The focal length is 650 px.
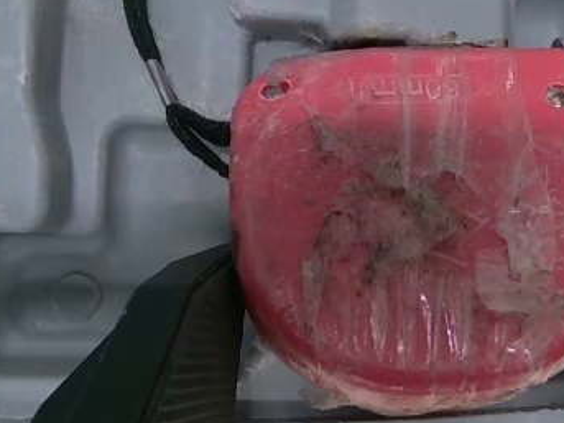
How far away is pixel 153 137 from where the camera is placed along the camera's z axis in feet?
0.352

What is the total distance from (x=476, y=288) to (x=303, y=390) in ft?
0.120

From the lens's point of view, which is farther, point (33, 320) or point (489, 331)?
point (33, 320)

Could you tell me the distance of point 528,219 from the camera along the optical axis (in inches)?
3.25

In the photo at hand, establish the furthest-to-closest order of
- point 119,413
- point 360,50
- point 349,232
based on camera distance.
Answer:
point 360,50
point 349,232
point 119,413

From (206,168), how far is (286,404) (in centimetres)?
4.1

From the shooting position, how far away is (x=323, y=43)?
10.7 cm

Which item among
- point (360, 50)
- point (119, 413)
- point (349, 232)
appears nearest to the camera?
point (119, 413)

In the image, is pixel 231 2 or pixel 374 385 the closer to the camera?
pixel 374 385

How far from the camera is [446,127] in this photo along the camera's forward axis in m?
0.087

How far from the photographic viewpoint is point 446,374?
78mm

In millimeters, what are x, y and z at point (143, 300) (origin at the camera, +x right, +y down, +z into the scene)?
(-17, 11, 82)

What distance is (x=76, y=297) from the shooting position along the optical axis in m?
0.107

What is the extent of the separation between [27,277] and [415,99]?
0.067 m

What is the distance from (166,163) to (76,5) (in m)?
0.029

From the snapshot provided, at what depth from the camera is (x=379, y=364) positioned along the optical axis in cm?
7.9

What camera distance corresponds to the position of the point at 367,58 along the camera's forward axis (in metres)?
0.093

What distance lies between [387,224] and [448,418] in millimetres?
35

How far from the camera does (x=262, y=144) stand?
9.1 centimetres

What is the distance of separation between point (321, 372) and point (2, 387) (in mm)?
53

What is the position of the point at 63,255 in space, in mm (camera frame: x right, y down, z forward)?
(-35, 7, 107)

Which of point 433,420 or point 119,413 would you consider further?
point 433,420

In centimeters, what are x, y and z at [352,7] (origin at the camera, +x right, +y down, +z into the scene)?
(1.2, -3.4, 10.6)
